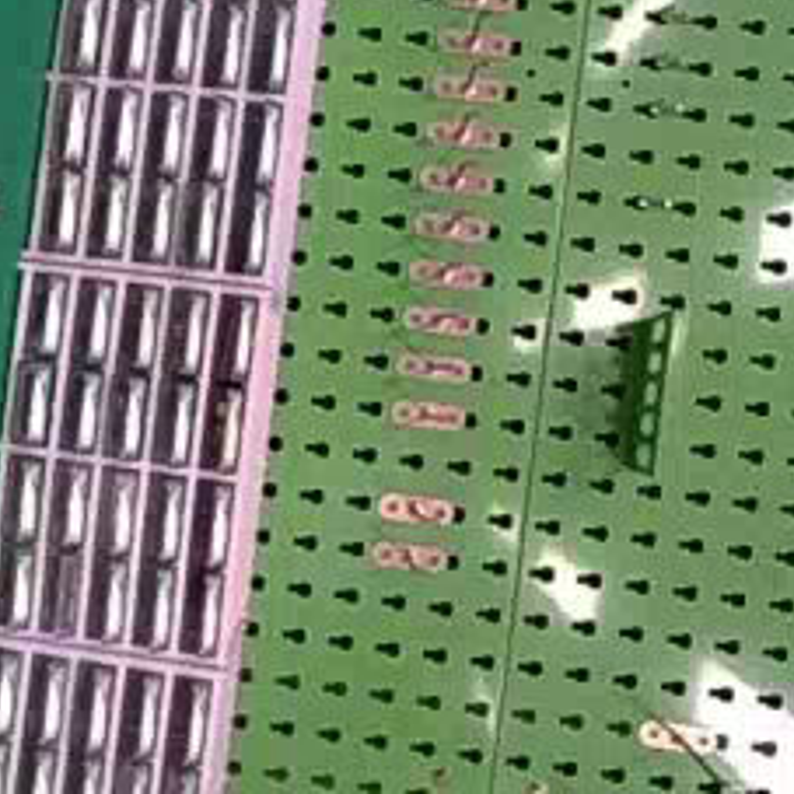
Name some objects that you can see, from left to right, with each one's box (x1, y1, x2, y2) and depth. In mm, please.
1. silver battery: [7, 546, 35, 626], 654 mm
2. silver battery: [17, 364, 56, 444], 653 mm
3. silver battery: [24, 273, 70, 357], 657 mm
4. silver battery: [35, 658, 70, 745], 650 mm
5. silver battery: [52, 171, 84, 252], 657 mm
6. silver battery: [56, 465, 91, 549], 654 mm
7. silver battery: [73, 371, 101, 451], 653 mm
8. silver battery: [84, 283, 115, 367], 655 mm
9. silver battery: [84, 668, 115, 756], 647 mm
10. silver battery: [101, 563, 129, 644], 650 mm
11. silver battery: [108, 472, 140, 560], 653 mm
12. silver battery: [133, 287, 164, 371], 651 mm
13. silver battery: [147, 567, 175, 651], 650 mm
14. silver battery: [147, 182, 178, 262], 655 mm
15. silver battery: [157, 94, 189, 178], 658 mm
16. silver battery: [168, 385, 196, 465], 648 mm
17. silver battery: [189, 185, 224, 269], 649 mm
18. silver battery: [206, 483, 234, 570], 644 mm

